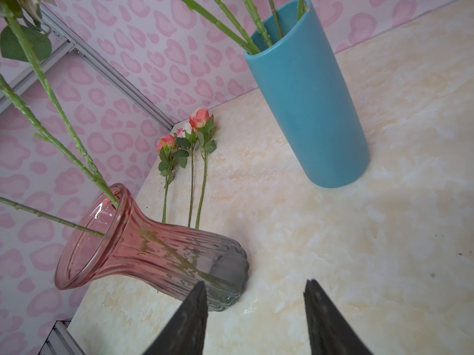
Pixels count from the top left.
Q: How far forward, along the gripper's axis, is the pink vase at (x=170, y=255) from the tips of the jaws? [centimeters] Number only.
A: 11.0
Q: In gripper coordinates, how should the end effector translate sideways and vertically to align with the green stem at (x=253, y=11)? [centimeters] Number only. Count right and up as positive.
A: [+0.2, +13.7]
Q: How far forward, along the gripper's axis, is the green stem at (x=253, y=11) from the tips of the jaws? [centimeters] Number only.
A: 18.3
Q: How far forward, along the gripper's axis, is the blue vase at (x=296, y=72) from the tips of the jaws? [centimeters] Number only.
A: 13.7
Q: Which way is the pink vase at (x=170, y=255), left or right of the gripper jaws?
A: left
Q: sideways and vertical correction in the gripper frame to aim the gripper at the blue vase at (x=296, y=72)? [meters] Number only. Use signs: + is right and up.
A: [+0.040, +0.087]
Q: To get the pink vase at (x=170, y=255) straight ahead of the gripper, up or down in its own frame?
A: down
